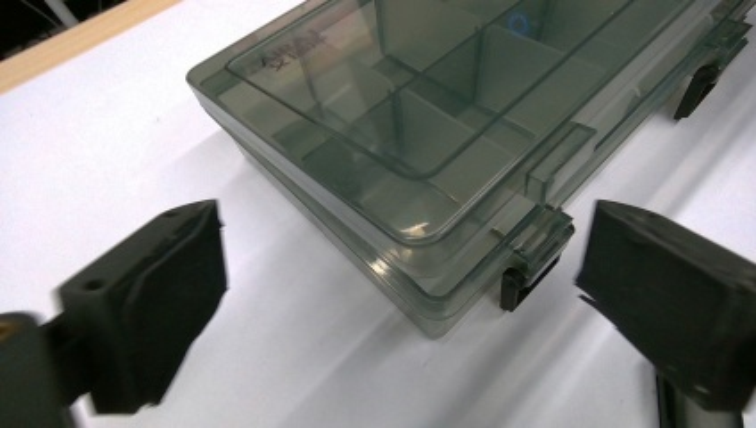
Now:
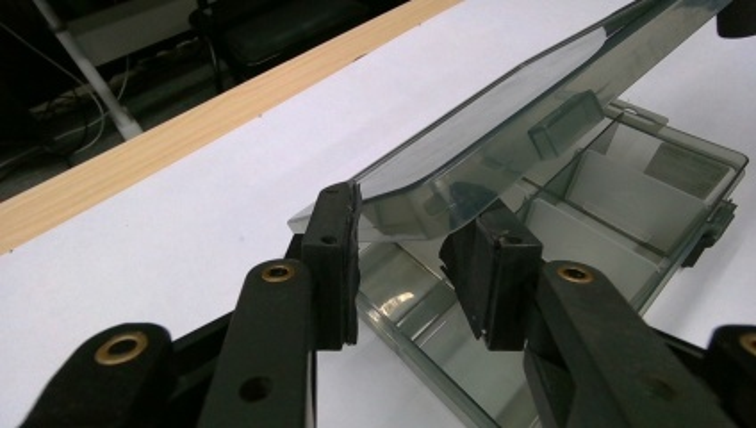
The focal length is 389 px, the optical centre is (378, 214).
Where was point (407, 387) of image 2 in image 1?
[324, 261]
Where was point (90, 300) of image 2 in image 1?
out of view
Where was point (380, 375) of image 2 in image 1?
[294, 250]
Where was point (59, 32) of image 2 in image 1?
out of view
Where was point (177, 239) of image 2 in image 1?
[87, 124]
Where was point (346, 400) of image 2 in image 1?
[253, 276]
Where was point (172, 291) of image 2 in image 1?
[74, 175]
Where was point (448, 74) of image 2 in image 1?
out of view
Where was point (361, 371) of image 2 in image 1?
[273, 247]
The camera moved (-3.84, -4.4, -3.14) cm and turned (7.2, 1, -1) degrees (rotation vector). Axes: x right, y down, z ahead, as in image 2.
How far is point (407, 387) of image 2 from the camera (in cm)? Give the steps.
In image 1: (324, 261)
Lens distortion: small
With the camera's turn undone = (324, 261) rotated by (-7.2, -1, 1) degrees = (314, 311)
Parallax in x = 314 − 407 = -93 px
Pixels from centre = 314 − 378 = -64 px
Depth = (focal length × move right − pixels from centre × move ahead) / parallax = (389 × (-3.84) − (-64) × (-3.14)) / (-93) = (-1493.76 − 200.96) / (-93) = -1694.72 / (-93) = 18.2 cm
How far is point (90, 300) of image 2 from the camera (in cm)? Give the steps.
In image 1: out of view, so can't triangulate
Depth by eye ≈ 23.0 cm
